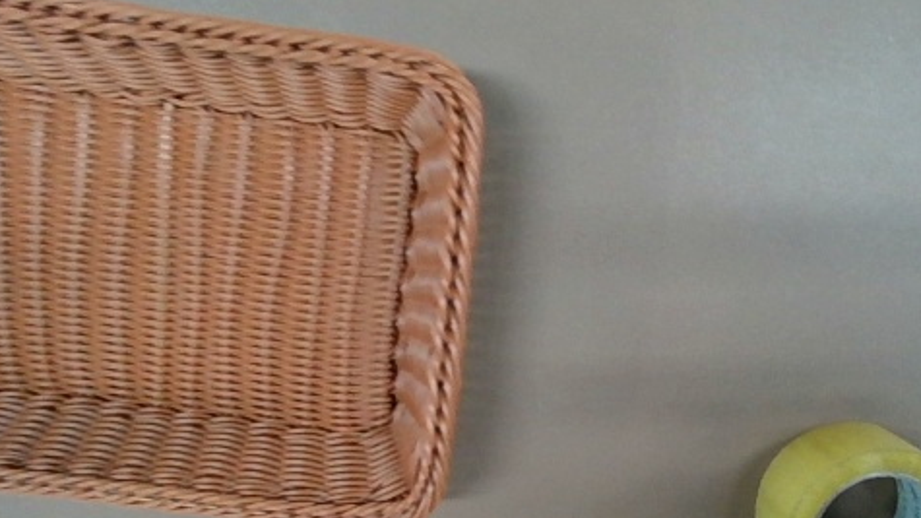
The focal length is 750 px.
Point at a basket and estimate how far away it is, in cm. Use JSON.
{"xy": [187, 231], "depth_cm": 41.8}
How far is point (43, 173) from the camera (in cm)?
40.8
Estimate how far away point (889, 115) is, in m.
0.428
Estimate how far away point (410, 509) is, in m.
0.397
